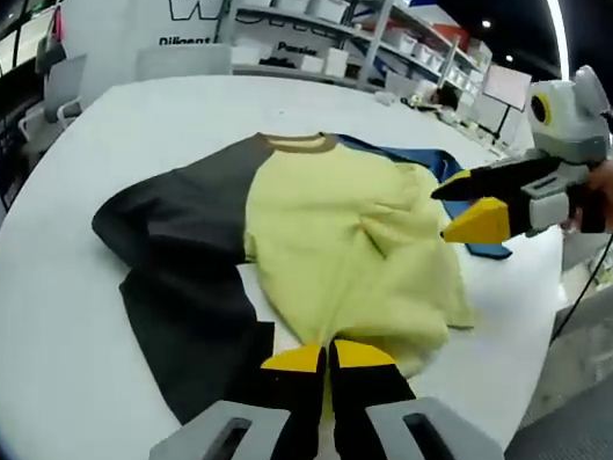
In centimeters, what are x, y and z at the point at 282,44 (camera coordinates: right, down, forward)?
(-30.2, -202.3, 212.2)

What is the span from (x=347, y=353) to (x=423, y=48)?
11.462 feet

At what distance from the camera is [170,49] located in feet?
2.246

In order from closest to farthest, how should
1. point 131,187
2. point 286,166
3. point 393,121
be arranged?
point 131,187 → point 286,166 → point 393,121

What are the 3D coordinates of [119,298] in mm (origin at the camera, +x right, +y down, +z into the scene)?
(-123, 43, 122)

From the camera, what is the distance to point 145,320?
0.114 meters

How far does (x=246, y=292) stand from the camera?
0.150 meters

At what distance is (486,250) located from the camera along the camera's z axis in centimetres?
24.5

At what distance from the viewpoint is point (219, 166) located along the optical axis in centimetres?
25.7

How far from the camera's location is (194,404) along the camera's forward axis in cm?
8.8

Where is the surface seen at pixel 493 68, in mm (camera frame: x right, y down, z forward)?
(1741, -1568, 1444)

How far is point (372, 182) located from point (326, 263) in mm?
160

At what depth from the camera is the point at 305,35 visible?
7.035ft

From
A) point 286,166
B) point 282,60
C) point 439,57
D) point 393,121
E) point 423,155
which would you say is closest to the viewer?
point 286,166

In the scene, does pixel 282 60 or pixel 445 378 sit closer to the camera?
pixel 445 378

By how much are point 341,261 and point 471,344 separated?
127mm

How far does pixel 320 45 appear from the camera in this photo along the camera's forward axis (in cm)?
231.3

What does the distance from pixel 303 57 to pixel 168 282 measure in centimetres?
248.6

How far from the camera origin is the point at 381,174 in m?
0.323

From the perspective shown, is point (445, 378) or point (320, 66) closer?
point (445, 378)

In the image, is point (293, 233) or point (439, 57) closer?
point (293, 233)

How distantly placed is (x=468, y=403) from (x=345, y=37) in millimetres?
3339

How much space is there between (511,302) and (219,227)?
0.293 meters
